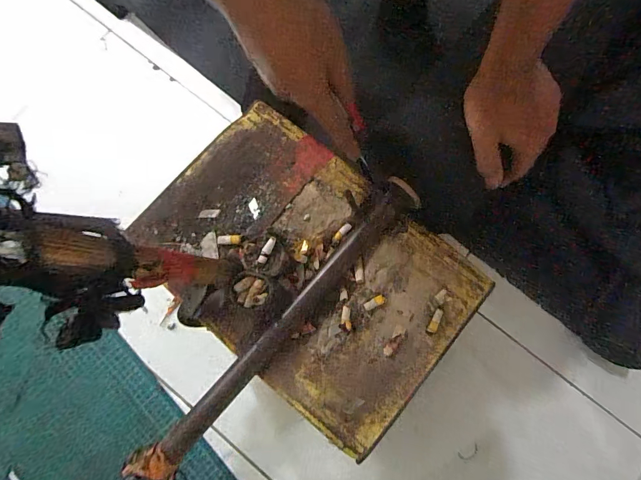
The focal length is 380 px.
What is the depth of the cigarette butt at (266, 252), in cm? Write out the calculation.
Endpoints: (274, 237), (259, 264)
Physical size ≈ 3.1 cm
Size in pixels = √((274 - 259)² + (264 - 237)²) = 31 px
Depth = focal length × physical size / size in pixels = 380 × 3.1 / 31 = 38.0 cm
